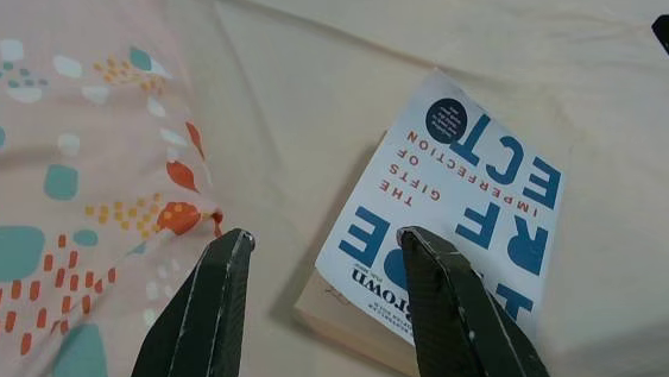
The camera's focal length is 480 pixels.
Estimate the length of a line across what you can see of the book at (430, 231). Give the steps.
Real span ≈ 14.5 cm
Opposite edges: (354, 189), (544, 294)
Apparent span = sqrt((544 - 354)^2 + (294 - 189)^2) = 217 px
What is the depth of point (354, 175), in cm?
40.2
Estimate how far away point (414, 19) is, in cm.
55.2
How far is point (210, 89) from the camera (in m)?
0.489
